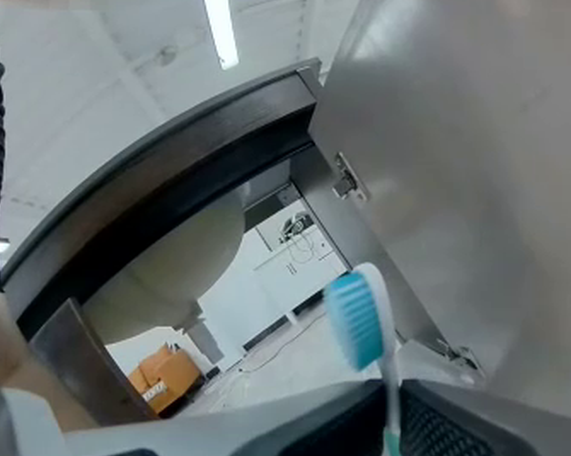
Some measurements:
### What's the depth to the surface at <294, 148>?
325 mm

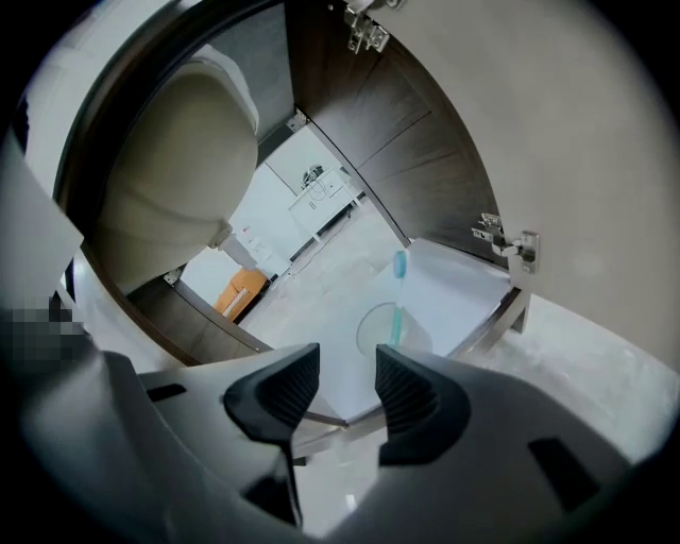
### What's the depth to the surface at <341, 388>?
269 mm

